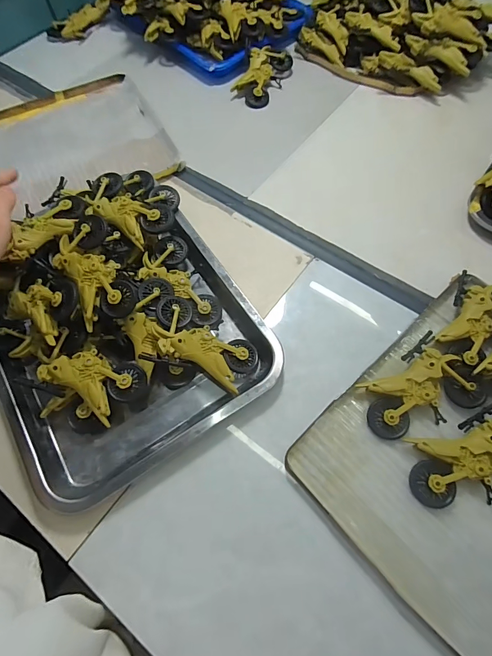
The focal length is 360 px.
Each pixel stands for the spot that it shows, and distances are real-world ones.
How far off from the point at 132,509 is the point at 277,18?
0.752 metres

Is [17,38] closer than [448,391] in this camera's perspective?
No

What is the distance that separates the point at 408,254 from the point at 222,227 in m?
0.242

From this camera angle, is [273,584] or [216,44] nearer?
[273,584]

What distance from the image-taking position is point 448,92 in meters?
0.564

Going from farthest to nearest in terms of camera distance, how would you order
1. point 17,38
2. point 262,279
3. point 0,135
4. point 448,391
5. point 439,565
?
point 17,38
point 0,135
point 262,279
point 448,391
point 439,565

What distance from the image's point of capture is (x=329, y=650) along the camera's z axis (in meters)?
0.280

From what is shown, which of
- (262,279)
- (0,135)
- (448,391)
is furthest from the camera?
(0,135)

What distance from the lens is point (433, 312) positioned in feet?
1.316

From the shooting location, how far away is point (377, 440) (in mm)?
341

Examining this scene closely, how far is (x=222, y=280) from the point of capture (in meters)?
0.404

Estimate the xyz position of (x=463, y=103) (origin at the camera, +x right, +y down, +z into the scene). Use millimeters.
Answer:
(340, -351, 552)

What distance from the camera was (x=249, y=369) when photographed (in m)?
0.377

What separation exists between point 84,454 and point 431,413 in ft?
1.134

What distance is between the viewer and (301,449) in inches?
13.44

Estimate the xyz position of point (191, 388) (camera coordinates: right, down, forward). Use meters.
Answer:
(-0.058, 0.064, 0.378)

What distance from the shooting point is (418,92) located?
0.558 m

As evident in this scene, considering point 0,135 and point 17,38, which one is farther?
point 17,38

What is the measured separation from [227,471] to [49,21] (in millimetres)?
845

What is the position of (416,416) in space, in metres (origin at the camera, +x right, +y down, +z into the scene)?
(0.169, 0.087, 0.351)

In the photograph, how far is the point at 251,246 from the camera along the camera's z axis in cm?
46.0

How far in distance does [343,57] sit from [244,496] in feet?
2.186

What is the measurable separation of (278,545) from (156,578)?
0.355 feet
